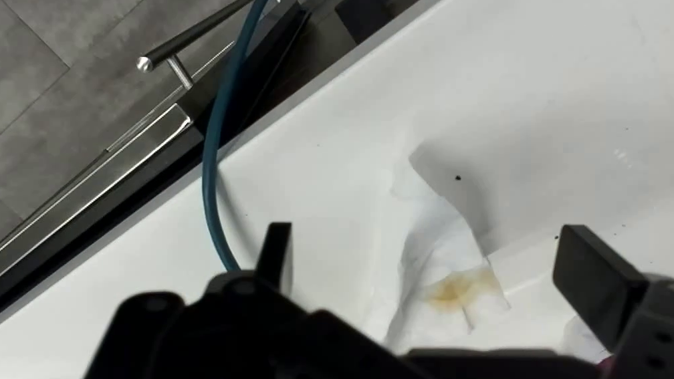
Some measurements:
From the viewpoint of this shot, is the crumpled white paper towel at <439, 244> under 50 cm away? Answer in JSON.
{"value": true}
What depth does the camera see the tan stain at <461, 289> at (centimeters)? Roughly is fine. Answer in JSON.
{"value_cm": 35}
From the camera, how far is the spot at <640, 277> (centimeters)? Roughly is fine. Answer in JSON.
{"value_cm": 13}
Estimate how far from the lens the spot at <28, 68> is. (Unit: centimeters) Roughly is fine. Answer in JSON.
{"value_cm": 120}
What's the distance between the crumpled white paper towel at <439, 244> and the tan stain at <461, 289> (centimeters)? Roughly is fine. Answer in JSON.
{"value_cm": 6}
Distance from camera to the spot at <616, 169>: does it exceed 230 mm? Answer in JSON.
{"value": true}
